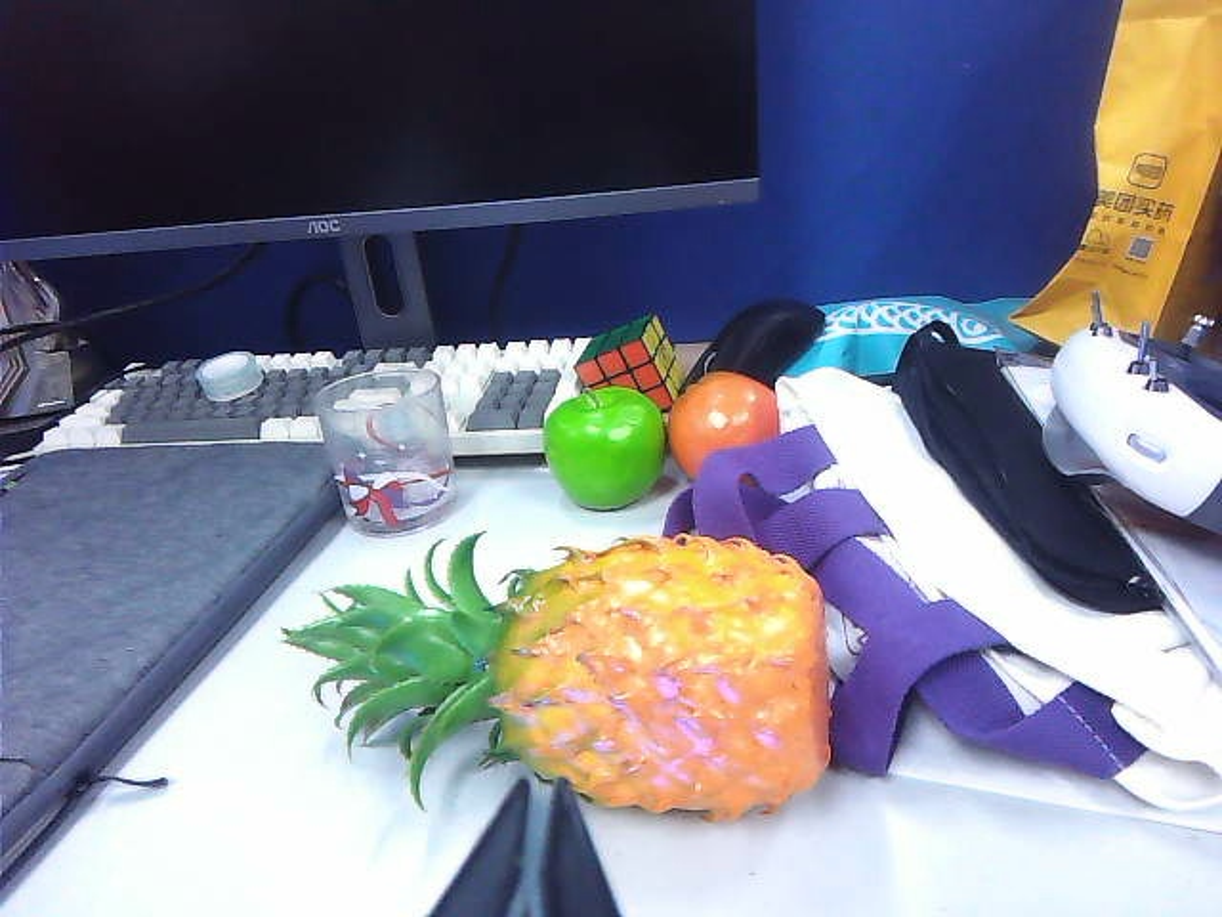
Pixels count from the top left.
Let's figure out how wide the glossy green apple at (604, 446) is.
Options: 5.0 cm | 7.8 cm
7.8 cm
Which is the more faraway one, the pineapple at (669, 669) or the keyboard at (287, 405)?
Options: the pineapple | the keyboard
the keyboard
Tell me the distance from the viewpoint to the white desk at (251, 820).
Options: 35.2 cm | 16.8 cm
35.2 cm
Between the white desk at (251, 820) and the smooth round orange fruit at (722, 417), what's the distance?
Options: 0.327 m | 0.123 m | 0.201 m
0.327 m
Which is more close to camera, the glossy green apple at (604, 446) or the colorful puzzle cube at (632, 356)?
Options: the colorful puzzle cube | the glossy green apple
the glossy green apple
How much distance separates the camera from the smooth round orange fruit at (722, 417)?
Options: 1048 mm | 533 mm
533 mm
